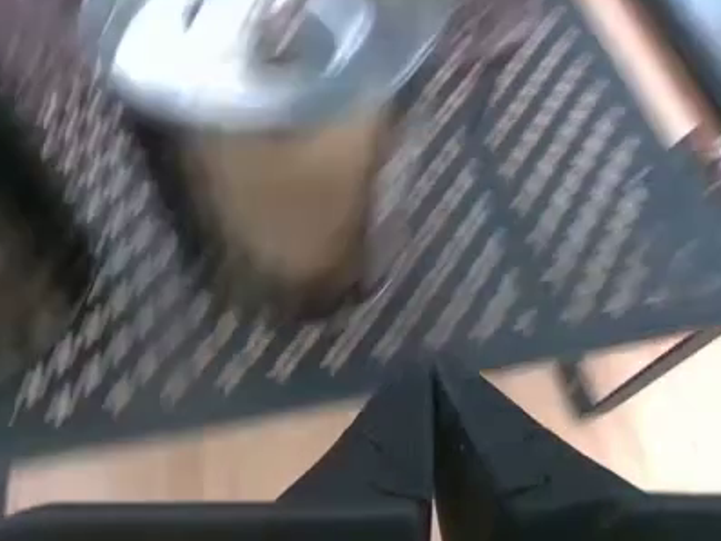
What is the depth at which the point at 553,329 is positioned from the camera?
190 mm

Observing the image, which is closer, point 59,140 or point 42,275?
point 42,275

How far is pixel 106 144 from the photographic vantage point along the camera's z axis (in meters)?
0.218

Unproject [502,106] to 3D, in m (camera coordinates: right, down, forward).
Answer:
(0.059, -0.068, 0.243)

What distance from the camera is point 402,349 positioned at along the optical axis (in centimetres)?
18.1

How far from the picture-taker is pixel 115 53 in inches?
4.75

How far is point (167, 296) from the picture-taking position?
0.186m

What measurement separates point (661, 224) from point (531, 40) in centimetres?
10.4

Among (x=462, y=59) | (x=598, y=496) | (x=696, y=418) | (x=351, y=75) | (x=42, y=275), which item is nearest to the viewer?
(x=598, y=496)

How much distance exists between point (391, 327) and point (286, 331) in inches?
1.29

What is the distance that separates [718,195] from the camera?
0.300 m

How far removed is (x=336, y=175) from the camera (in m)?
0.131

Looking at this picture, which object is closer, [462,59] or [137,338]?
[137,338]

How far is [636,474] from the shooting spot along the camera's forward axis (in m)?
0.303

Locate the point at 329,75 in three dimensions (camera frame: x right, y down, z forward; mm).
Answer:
(-6, -40, 121)

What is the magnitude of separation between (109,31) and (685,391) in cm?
33.6

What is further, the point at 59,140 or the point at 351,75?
the point at 59,140

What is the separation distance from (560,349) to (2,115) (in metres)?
0.172

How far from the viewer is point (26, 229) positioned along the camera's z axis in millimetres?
165

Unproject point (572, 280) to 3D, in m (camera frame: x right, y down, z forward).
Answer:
(0.073, 0.003, 0.200)

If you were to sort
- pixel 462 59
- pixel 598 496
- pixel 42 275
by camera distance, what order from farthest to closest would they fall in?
pixel 462 59 → pixel 42 275 → pixel 598 496

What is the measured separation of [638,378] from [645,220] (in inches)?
5.74
